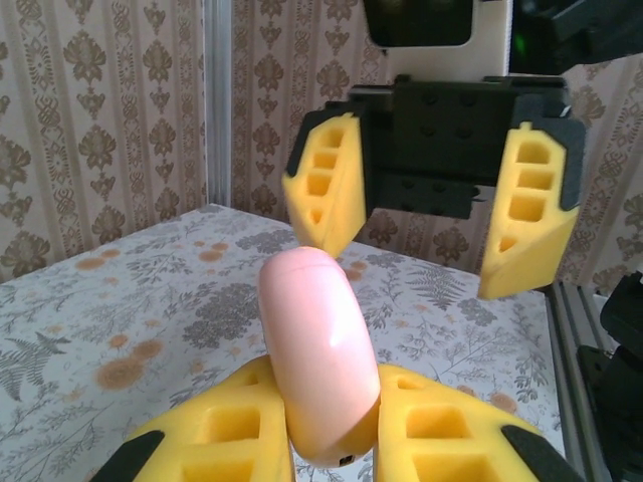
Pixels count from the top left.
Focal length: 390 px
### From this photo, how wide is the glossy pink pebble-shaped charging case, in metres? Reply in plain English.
The estimated width of the glossy pink pebble-shaped charging case is 0.019 m.

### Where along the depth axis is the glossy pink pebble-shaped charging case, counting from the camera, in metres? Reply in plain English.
Along the camera's viewing axis, the glossy pink pebble-shaped charging case is 0.069 m out.

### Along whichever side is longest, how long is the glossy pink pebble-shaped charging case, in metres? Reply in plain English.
The true length of the glossy pink pebble-shaped charging case, not its pixel size, is 0.041 m.

